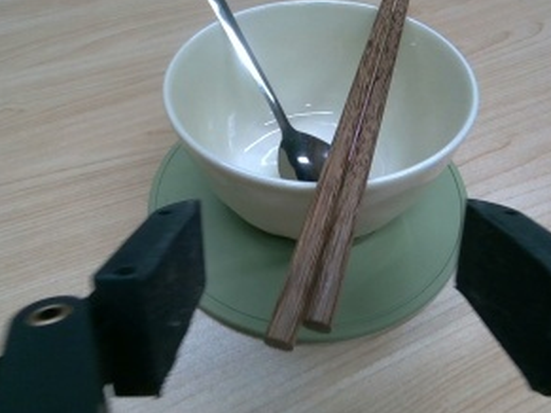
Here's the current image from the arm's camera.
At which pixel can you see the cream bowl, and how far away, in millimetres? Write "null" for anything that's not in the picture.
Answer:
<317, 99>, 221 millimeters
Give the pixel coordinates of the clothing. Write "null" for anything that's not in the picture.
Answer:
null
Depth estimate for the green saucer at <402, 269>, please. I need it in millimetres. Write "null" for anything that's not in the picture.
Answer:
179
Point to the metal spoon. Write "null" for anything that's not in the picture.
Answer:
<260, 82>
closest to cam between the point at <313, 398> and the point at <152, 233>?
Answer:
point at <152, 233>
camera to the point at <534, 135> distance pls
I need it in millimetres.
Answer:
234
